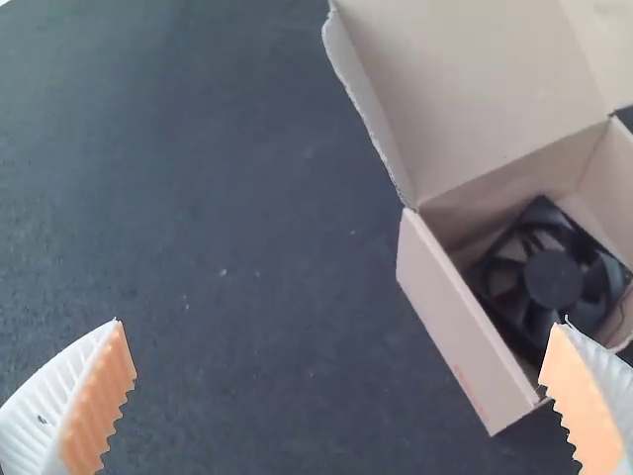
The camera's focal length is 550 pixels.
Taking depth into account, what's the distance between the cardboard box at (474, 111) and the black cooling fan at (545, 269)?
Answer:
11.0 centimetres
